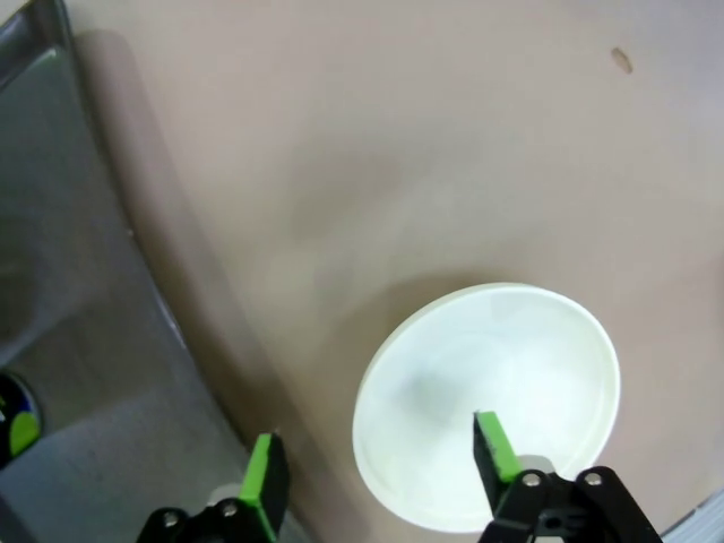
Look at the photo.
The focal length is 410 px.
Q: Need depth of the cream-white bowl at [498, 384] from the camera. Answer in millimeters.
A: I'd say 167 mm.
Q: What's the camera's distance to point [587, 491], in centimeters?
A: Depth: 8 cm.
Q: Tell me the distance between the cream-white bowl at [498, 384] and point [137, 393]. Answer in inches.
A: Close to 6 in.
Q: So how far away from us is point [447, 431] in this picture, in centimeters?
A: The depth is 17 cm.
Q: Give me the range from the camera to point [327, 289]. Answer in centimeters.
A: I'd estimate 18 cm.
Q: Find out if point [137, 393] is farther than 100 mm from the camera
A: yes
